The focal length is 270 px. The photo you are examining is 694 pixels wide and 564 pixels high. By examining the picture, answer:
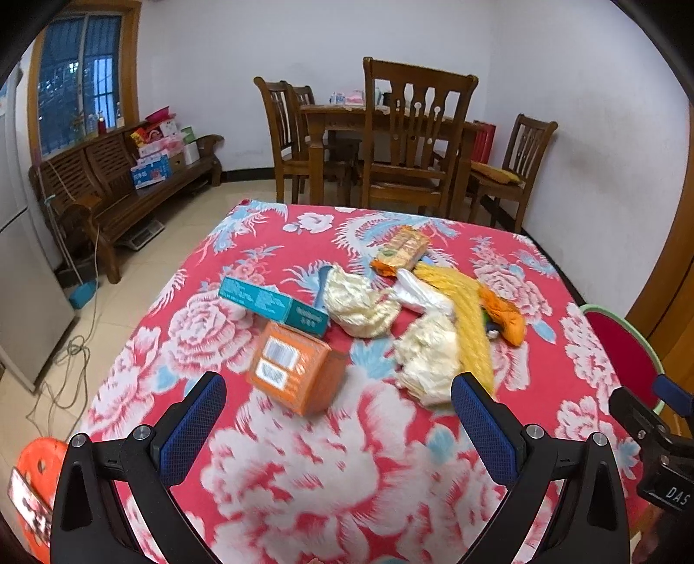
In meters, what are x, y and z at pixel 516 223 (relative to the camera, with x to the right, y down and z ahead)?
(1.160, -0.483, 1.451)

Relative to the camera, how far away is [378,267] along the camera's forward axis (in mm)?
292

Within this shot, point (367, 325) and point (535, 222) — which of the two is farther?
point (535, 222)

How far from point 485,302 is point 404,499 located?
0.624 ft

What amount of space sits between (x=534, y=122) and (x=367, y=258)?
1728 millimetres

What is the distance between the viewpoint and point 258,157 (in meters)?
2.318

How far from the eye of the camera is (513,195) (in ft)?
4.338

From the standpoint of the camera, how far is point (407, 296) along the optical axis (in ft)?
0.821

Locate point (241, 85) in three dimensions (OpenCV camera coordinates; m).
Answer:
(-0.912, -1.938, 1.765)

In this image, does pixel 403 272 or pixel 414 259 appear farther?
pixel 414 259

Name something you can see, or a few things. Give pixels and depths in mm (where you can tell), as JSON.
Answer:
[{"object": "snack packet", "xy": [401, 250], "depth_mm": 298}, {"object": "cable", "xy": [86, 357]}, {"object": "orange box", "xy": [295, 369], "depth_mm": 152}, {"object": "wooden bench", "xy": [109, 182]}, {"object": "teal box", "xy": [273, 306], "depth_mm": 188}, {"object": "red floral tablecloth", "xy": [304, 469], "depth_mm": 148}]

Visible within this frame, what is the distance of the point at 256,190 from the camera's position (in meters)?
2.122

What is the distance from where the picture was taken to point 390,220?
0.395 metres

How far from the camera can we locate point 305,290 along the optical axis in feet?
0.910

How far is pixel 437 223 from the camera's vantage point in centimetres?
39.4

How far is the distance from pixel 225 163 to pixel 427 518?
2.953 meters

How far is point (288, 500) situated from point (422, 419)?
0.356 ft

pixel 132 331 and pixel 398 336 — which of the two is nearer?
pixel 398 336
